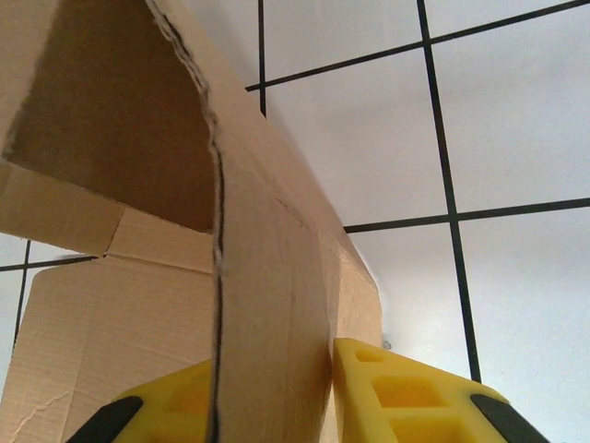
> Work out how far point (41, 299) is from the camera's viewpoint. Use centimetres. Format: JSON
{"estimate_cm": 25.5}
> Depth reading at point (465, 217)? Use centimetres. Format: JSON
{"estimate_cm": 17.5}
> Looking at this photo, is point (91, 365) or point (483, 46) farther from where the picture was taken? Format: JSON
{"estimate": "point (91, 365)"}
